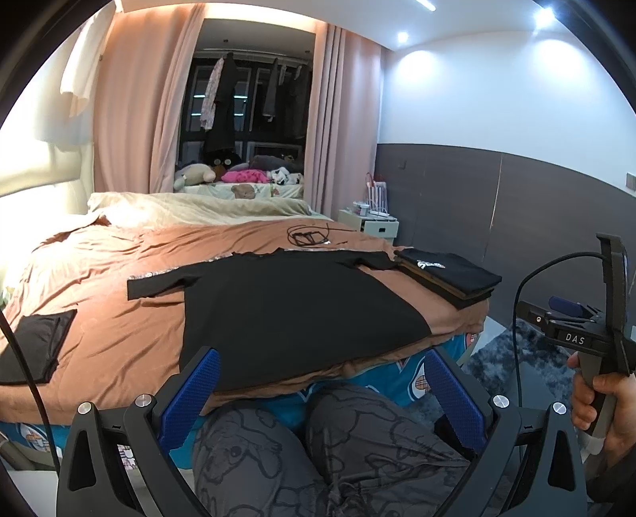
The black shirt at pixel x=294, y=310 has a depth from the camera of 596 mm.
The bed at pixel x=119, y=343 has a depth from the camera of 392 mm.
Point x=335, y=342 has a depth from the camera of 492 mm.
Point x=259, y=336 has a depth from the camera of 485 mm.
